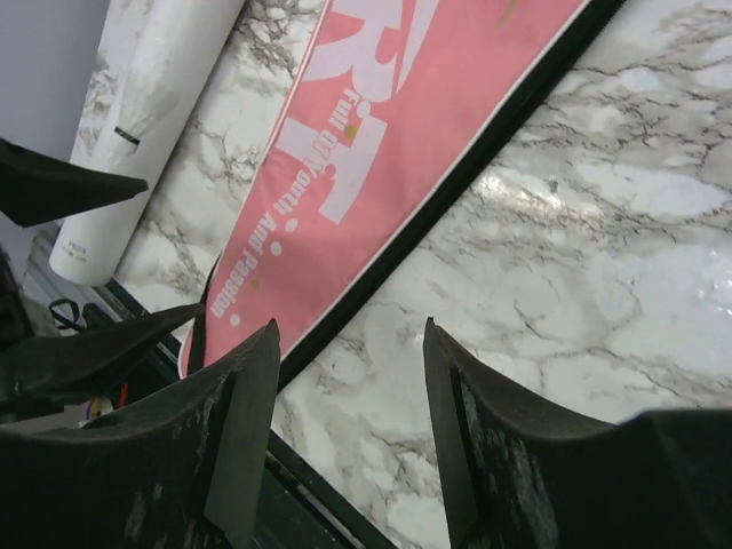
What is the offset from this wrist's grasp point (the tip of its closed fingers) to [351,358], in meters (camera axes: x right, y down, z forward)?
(-0.007, 0.044, 0.203)

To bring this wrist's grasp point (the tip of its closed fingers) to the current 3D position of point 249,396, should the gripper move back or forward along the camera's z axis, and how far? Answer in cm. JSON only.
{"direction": "back", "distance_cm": 3.9}

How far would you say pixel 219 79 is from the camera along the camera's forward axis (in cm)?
44.8

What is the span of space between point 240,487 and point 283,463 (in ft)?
1.028

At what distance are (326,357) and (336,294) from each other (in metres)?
0.057

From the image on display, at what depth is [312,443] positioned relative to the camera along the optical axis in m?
0.371

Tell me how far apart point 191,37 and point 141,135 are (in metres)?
0.105

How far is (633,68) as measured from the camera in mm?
254

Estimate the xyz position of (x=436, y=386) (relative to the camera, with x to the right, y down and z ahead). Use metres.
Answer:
(0.019, 0.030, 0.124)

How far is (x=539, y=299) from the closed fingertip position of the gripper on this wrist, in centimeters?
17.1

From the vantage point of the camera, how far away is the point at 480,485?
0.077 meters

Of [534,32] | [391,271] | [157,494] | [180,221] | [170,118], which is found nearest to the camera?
[157,494]

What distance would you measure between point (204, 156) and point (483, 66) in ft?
0.979

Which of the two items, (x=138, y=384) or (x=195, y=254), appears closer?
(x=195, y=254)

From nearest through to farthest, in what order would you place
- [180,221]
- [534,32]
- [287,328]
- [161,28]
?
[534,32]
[287,328]
[161,28]
[180,221]

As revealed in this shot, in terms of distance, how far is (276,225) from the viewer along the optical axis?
1.205 ft

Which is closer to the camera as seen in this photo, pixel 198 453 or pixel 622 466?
pixel 622 466

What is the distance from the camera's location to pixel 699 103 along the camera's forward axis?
0.777 ft

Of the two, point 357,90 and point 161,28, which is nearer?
point 357,90

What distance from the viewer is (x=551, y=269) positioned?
0.275 metres

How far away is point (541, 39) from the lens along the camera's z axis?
26.4 cm

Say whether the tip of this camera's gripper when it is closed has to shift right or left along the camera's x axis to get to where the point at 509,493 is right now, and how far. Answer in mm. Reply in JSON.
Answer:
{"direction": "right", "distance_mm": 25}

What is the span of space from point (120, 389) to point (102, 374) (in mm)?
327

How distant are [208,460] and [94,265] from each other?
49.7 centimetres

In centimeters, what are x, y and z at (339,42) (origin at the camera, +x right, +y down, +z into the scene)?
(-2.4, -18.4, 35.1)

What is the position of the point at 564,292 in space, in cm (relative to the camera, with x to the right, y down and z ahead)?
(11.8, 0.9, 27.0)

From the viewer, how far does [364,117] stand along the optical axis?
334 mm
